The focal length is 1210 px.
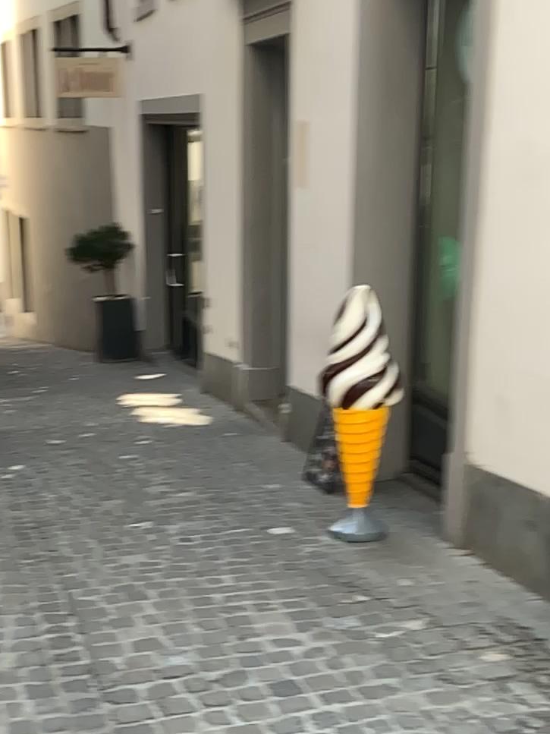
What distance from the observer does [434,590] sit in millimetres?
3892

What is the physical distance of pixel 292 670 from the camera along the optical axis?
10.7 ft

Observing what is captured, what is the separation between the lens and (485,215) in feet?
13.5

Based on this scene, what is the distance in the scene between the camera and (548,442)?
3688 mm

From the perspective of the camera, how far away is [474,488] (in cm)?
430

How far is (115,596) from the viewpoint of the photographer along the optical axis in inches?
155

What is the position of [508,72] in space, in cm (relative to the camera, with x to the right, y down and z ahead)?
(72, -91, 389)

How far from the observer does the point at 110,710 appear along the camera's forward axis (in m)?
3.04

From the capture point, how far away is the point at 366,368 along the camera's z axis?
4.72 m

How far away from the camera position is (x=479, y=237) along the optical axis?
4.17 metres
